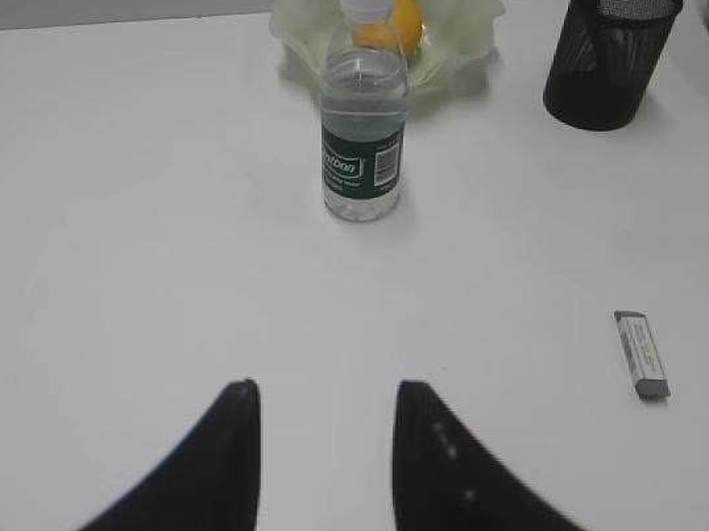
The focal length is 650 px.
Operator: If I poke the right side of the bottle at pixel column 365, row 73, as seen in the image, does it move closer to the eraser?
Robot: no
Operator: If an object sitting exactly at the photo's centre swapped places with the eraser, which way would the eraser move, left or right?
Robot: left
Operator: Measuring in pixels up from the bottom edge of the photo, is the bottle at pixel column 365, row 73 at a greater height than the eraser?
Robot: yes
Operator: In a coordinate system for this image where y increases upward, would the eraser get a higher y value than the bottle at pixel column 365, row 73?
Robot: no
